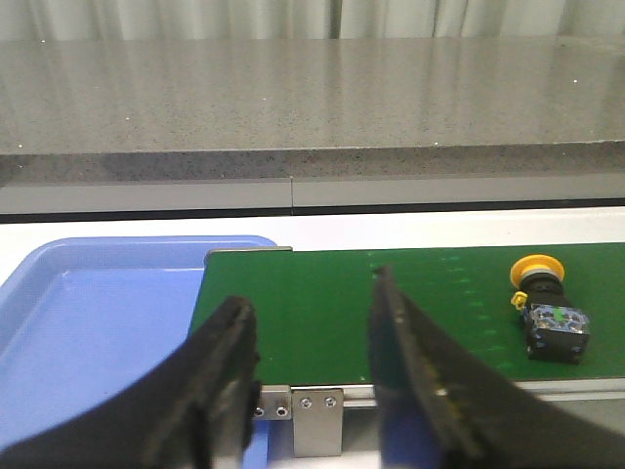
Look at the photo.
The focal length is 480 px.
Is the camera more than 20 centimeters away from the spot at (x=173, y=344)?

Yes

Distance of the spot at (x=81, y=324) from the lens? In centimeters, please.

Depth: 45.7 centimeters.

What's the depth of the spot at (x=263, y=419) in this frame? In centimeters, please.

The depth is 32.0 centimeters.

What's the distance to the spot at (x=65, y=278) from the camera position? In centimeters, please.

Around 51.5 centimeters.

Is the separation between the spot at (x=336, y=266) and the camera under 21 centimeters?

No

